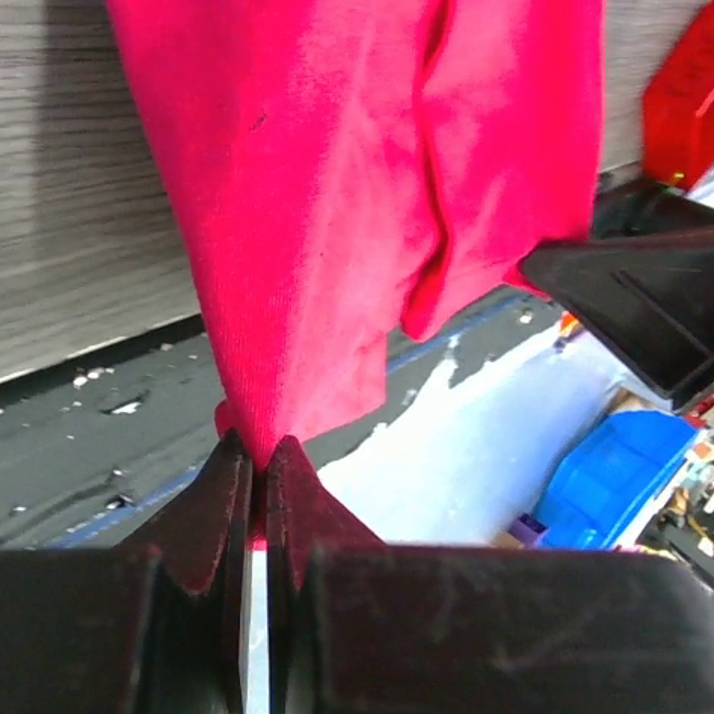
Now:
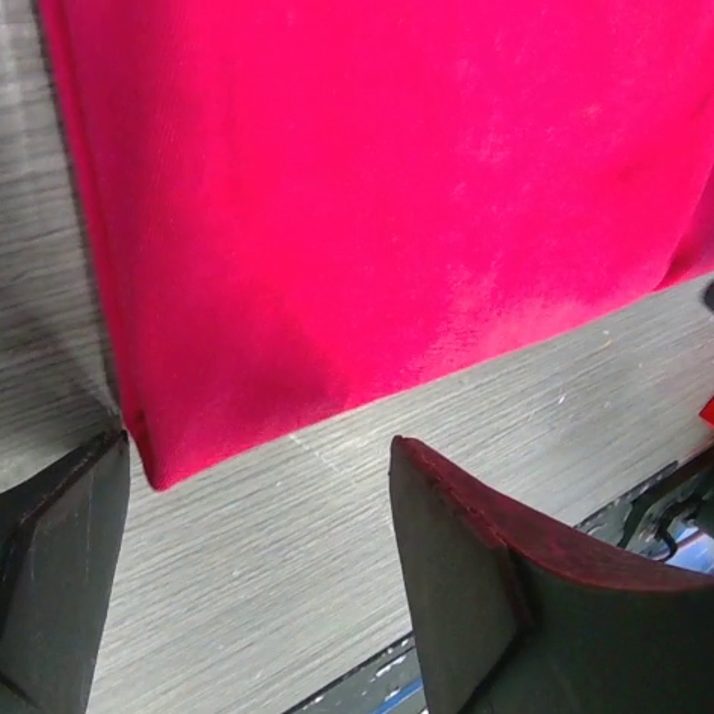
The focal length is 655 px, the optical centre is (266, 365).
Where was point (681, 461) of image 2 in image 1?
[616, 182]
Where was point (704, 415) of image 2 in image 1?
[646, 97]
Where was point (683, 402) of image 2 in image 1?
[637, 47]
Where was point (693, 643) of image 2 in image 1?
on the gripper
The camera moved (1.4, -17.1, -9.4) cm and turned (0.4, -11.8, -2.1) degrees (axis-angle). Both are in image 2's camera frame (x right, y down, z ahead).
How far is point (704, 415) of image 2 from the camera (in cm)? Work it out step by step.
In image 1: (646, 97)
Lens distortion: small
With the camera's turn undone = (646, 97) rotated by (-0.4, 11.8, 2.1) degrees = (864, 78)
Shift in y = 78 - 415 = -337 px
Pixels from centre = 78 - 365 = -287 px
Depth = (focal length × move down - pixels from centre × move ahead) / shift = (655 × (-17.1) - (-287) × (-9.4)) / (-337) = (-11200.5 - 2697.8) / (-337) = -13898.3 / (-337) = 41.2 cm
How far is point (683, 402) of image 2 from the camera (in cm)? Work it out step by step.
In image 1: (637, 47)
Lens distortion: small
With the camera's turn undone = (637, 47) rotated by (-0.4, 11.8, 2.1) degrees = (854, 21)
Shift in y = 21 - 402 = -381 px
Pixels from centre = 21 - 365 = -344 px
Depth = (focal length × move down - pixels from centre × move ahead) / shift = (655 × (-17.1) - (-344) × (-9.4)) / (-381) = (-11200.5 - 3233.6) / (-381) = -14434.1 / (-381) = 37.9 cm
